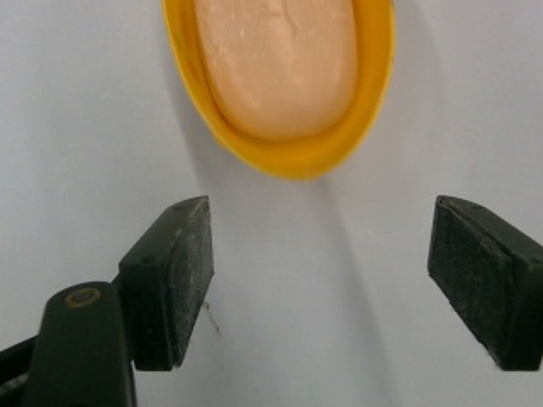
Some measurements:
sensor-to-point x=22, y=33 distance	18.3 centimetres
closer to viewer the bowl @ x=280, y=80 vs point x=131, y=182	the bowl @ x=280, y=80
depth to point x=78, y=90	17.9 centimetres
estimated 3D distance, the bowl @ x=280, y=80 to point x=379, y=183	6.7 centimetres
camera range to point x=379, y=183	16.8 centimetres
nearer of point x=499, y=131 and point x=287, y=161	point x=287, y=161
camera depth of point x=163, y=367	7.2 centimetres
